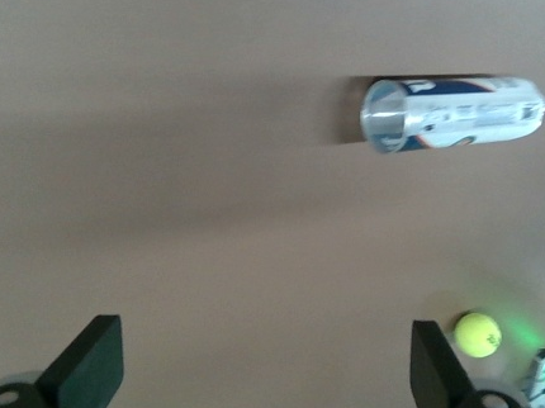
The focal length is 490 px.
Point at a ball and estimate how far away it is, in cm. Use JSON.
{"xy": [478, 336], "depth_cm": 77.3}
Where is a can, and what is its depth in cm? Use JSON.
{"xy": [408, 114], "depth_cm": 47.6}
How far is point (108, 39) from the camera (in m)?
0.390
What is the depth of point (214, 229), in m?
0.511
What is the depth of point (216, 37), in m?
0.428
